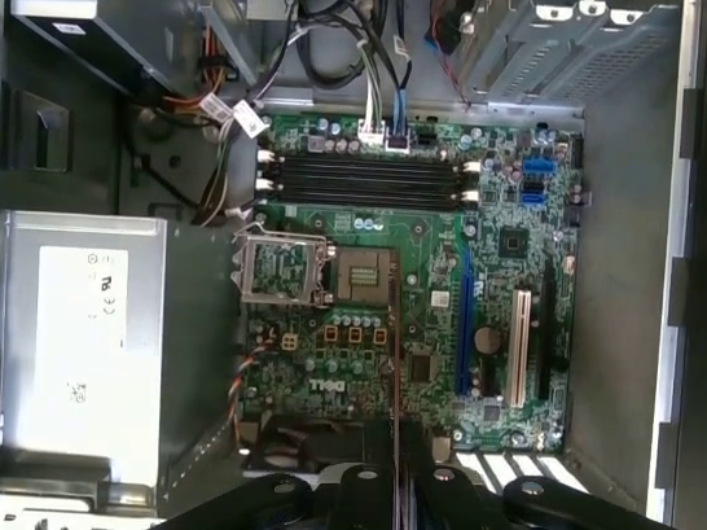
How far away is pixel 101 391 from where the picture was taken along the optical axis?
0.244m

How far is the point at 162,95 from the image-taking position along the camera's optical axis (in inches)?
13.39

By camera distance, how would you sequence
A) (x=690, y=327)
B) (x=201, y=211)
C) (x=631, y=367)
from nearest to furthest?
1. (x=690, y=327)
2. (x=631, y=367)
3. (x=201, y=211)

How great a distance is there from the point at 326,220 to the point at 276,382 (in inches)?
5.02

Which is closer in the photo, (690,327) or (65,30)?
(690,327)

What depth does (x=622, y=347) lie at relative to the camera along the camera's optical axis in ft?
0.997

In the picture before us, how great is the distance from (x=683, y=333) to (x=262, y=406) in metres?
0.280

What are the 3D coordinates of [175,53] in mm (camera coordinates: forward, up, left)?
(337, 138, 116)

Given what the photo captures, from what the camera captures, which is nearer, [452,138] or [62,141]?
[62,141]

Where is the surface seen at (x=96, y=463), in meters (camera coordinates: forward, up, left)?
(0.244, -0.096, 0.124)

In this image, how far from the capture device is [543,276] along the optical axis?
381 millimetres

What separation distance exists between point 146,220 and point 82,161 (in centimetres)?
13.5

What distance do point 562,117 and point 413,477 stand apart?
0.342 metres

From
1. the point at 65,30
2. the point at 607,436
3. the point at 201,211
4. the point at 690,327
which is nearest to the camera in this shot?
the point at 690,327

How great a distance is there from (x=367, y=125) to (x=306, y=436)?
0.207m

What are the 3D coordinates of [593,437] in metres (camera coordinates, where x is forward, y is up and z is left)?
(0.339, -0.116, -0.162)

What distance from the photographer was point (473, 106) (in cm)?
38.7

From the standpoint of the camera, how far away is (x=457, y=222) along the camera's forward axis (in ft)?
1.253

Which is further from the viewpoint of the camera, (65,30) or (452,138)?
(452,138)

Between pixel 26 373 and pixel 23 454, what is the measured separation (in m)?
0.039

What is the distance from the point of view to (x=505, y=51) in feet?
0.971

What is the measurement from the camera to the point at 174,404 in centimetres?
26.2

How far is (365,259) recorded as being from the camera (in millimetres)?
382
